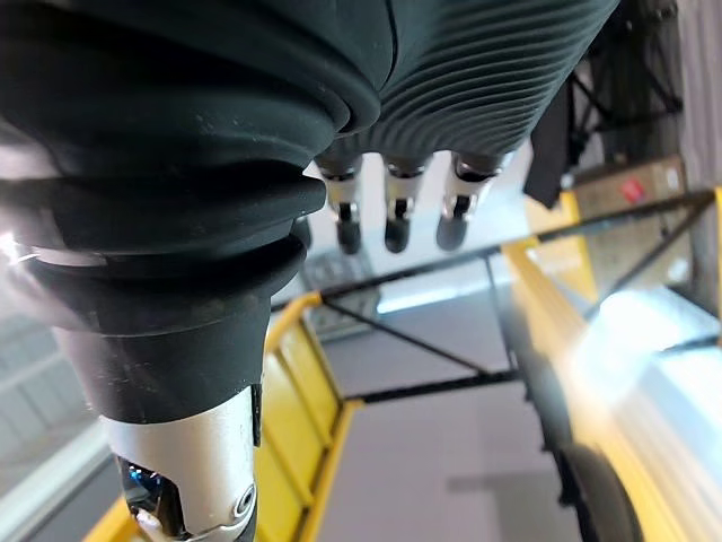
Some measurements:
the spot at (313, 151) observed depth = 6.9 cm
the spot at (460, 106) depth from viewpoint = 8.0 cm
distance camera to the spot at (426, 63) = 6.6 cm
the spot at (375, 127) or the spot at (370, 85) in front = The spot at (370, 85)
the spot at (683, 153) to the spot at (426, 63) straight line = 150.0 cm
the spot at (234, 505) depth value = 9.3 cm
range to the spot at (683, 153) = 107.7 cm
